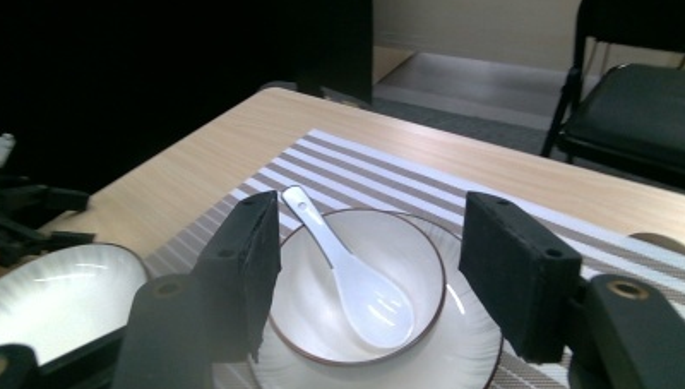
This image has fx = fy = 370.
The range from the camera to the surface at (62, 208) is 17.0 in.
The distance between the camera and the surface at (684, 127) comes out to 29.0 in.
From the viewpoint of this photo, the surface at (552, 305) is 2.8 in away.
